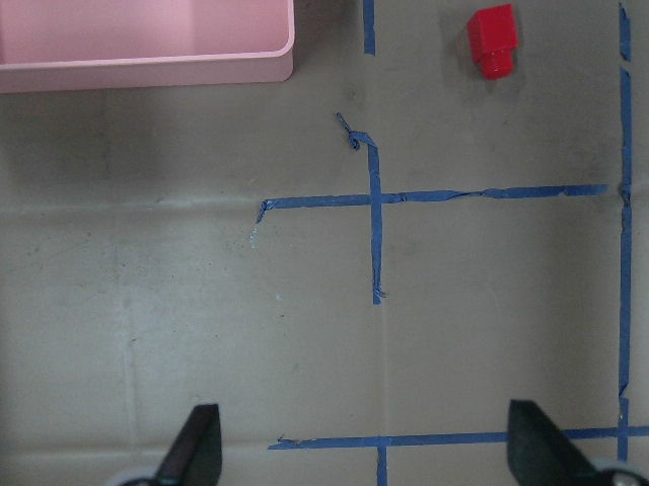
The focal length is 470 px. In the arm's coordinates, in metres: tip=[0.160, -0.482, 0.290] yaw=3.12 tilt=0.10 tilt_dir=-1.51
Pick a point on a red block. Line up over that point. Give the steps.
Red block: pixel (492, 25)
Spot straight below the gripper: (343, 300)
Error right in the picture ≈ 0.132 m
Error up in the picture ≈ 0.241 m
Picture right, in the arm's axes = (cos(yaw), sin(yaw)) = (cos(3.12), sin(3.12)) = (-1.000, 0.022)
Picture up, in the arm's axes = (-sin(yaw), cos(yaw)) = (-0.022, -1.000)
Move = error right × picture right + error up × picture up = 0.132 × (-1.000, 0.022) + 0.241 × (-0.022, -1.000) = (-0.137, -0.238) m
Target = tip + move = (0.160, -0.482) + (-0.137, -0.238) = (0.023, -0.720) m
Length of the move = √((-0.137)² + (-0.238)²) = 0.275 m
Lined up before the move (within 0.02 m)? 0.275 ≥ 0.02, so no
